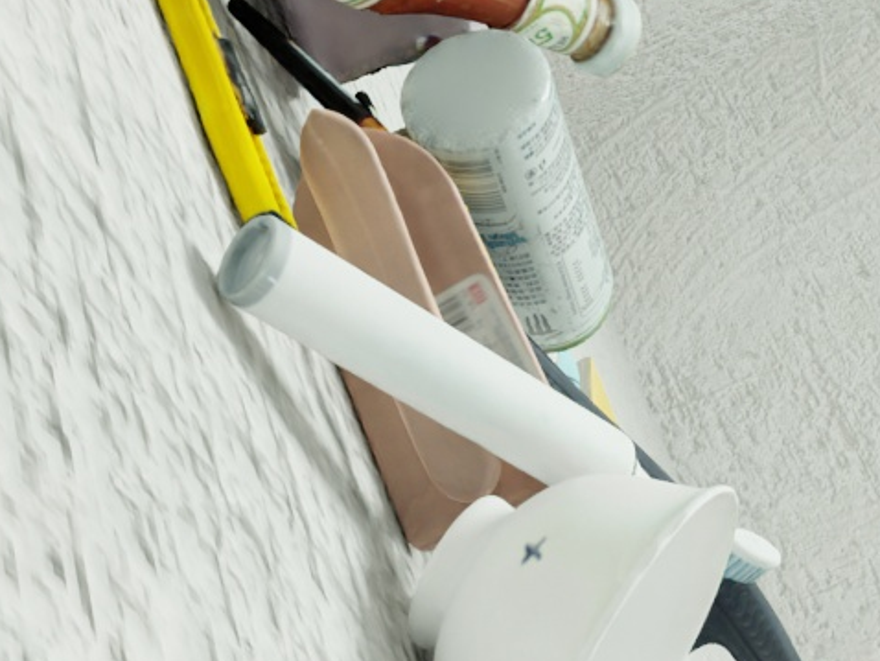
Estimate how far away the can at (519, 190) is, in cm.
68.1
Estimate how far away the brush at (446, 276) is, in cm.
55.9
